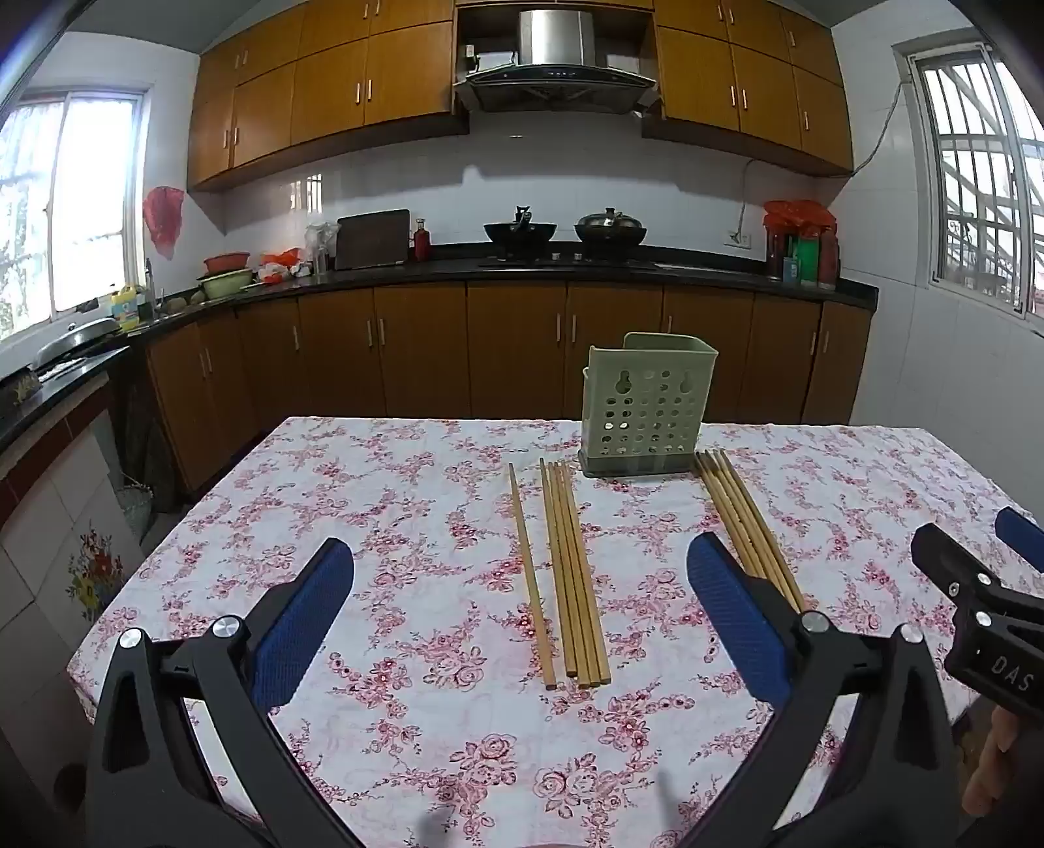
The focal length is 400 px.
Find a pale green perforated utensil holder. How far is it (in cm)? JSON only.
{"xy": [643, 406], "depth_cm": 38.7}
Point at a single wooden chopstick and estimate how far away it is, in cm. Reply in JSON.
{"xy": [530, 578], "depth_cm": 29.3}
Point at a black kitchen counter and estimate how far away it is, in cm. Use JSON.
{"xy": [522, 268], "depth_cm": 143.7}
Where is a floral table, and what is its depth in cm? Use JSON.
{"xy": [418, 731], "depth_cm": 17.5}
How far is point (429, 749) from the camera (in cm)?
16.5
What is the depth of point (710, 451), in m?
0.464
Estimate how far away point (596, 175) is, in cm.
170.1
